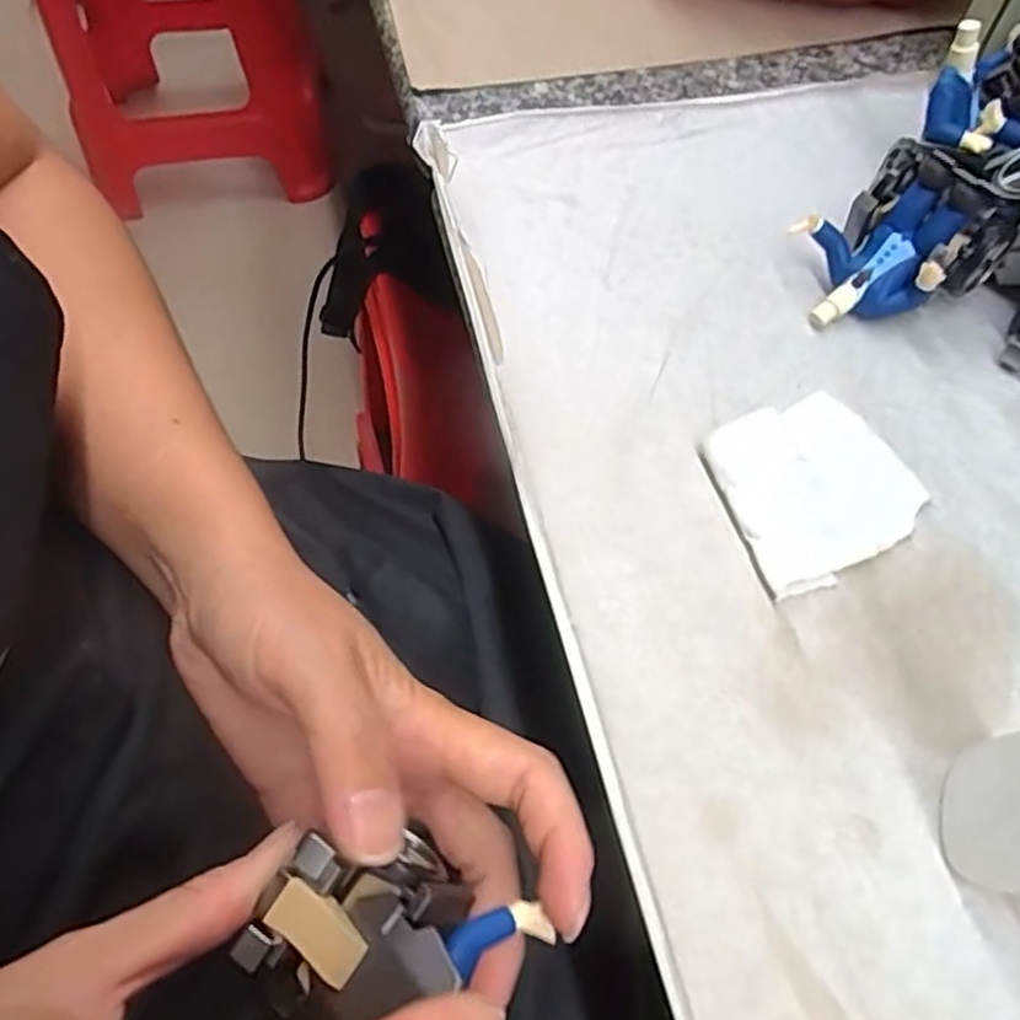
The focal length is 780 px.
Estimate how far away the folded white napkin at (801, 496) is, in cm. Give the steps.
Edges: (749, 412), (834, 583)
Real size: about 6.1 cm
Size in the image = sqrt((834 - 749)^2 + (583 - 412)^2) = 191 px
Depth = focal length * real size / size in the image = 780 * 6.1 / 191 = 24.9 cm
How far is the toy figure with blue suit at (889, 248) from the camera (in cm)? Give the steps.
Edges: (826, 295), (987, 212)
Real size: about 6.4 cm
Size in the image = sqrt((987 - 826)^2 + (295 - 212)^2) = 181 px
Depth = focal length * real size / size in the image = 780 * 6.4 / 181 = 27.6 cm
